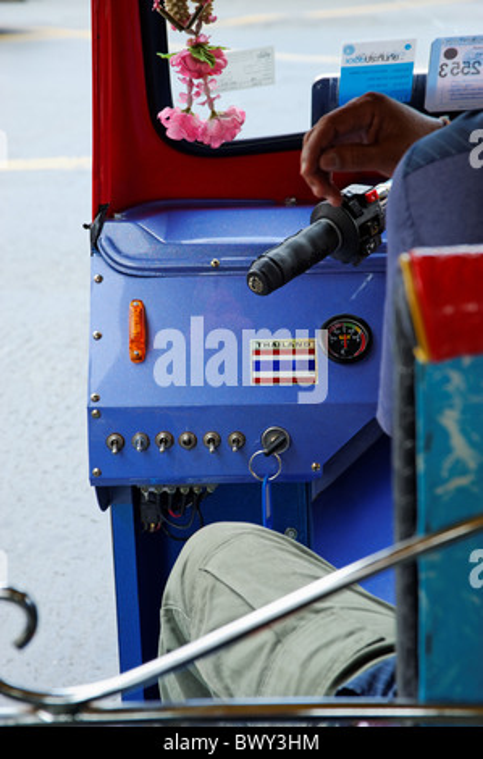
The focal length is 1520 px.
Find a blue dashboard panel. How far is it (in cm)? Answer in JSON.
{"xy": [220, 348], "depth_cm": 166.3}
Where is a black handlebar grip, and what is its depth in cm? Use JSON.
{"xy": [293, 257], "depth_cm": 154.2}
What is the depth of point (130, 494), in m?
1.724
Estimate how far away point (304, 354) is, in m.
1.665
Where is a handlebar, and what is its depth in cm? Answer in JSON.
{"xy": [325, 238], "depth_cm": 157.6}
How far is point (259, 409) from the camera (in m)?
1.643
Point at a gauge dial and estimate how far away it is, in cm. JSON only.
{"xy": [346, 338], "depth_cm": 167.0}
